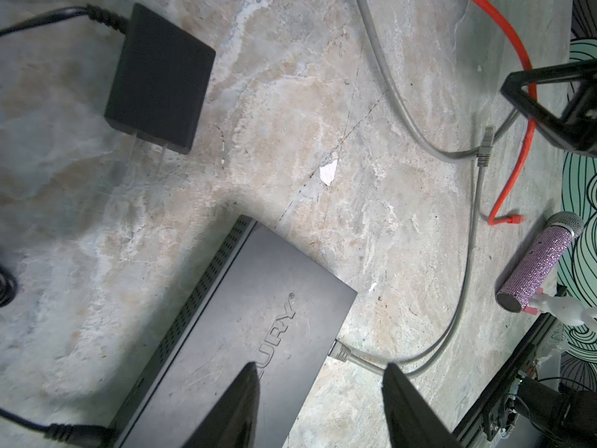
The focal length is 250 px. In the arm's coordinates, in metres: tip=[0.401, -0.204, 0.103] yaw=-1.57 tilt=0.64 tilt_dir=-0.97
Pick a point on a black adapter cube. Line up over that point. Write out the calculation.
Black adapter cube: pixel (157, 94)
Going straight down, the gripper lands at: (256, 307)
Error right in the picture ≈ -0.044 m
Error up in the picture ≈ 0.105 m
Picture right, in the arm's axes = (cos(yaw), sin(yaw)) = (cos(-1.57), sin(-1.57)) = (0.001, -1.000)
Picture up, in the arm's axes = (-sin(yaw), cos(yaw)) = (1.000, 0.001)
Move = error right * picture right + error up * picture up = -0.044 * (0.001, -1.000) + 0.105 * (1.000, 0.001) = (0.105, 0.044) m
New position = tip + move = (0.401, -0.204) + (0.105, 0.044) = (0.506, -0.160) m
Distance to move = sqrt(0.105^2 + 0.044^2) = 0.114 m
Lined up already (within 0.02 m)? 0.114 >= 0.02, so no
